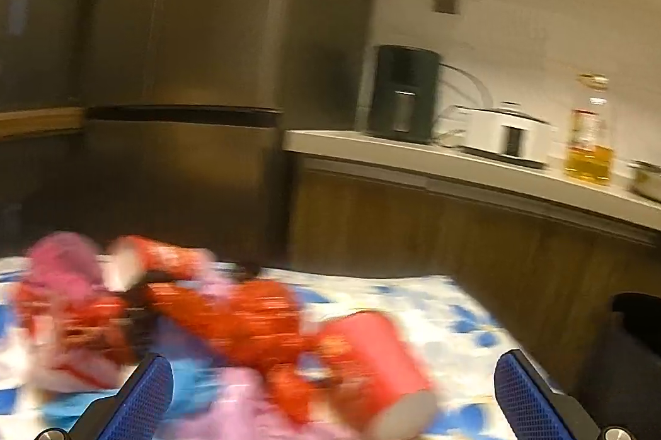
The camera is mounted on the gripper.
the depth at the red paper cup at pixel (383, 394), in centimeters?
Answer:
Approximately 21.9 centimeters.
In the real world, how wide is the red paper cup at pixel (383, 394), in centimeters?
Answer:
Approximately 6.1 centimeters.
